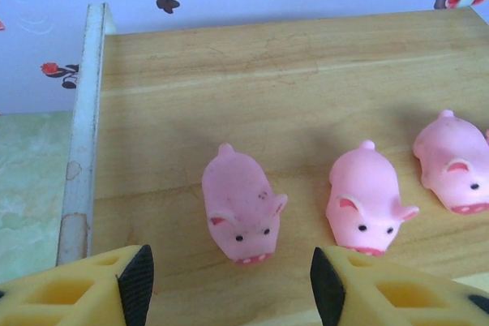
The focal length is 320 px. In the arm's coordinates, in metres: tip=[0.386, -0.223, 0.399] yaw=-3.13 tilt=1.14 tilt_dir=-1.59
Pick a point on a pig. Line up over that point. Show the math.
Pig: pixel (240, 207)
Going straight down, the gripper lands at: (225, 280)
Offset right in the picture ~ 0.004 m
Offset up in the picture ~ 0.021 m
Picture right, in the arm's axes = (cos(yaw), sin(yaw)) = (cos(-3.13), sin(-3.13)) = (-1.000, -0.012)
Picture up, in the arm's axes = (-sin(yaw), cos(yaw)) = (0.012, -1.000)
Move = offset right * picture right + offset up * picture up = 0.004 * (-1.000, -0.012) + 0.021 * (0.012, -1.000) = (-0.004, -0.021) m
Goal = tip + move = (0.386, -0.223) + (-0.004, -0.021) = (0.382, -0.244) m
Distance to move = sqrt((-0.004)**2 + (-0.021)**2) = 0.021 m
Lined up before moving (within 0.02 m)? 0.021 >= 0.02, so no
